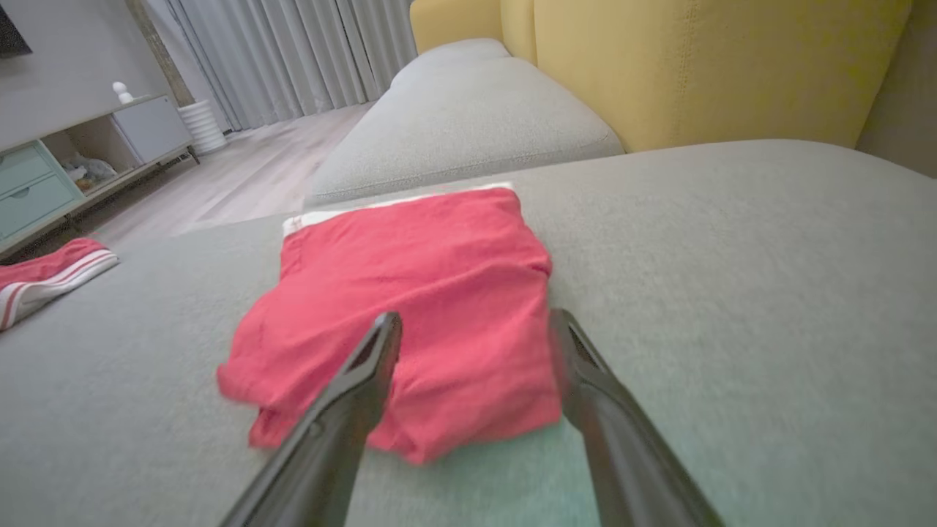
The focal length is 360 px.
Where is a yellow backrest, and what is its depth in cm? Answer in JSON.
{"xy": [694, 72], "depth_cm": 45.0}
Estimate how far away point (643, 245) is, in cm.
23.8
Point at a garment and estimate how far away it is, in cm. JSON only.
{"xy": [437, 258], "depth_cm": 19.6}
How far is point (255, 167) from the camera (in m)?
2.220
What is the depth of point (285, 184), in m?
1.824
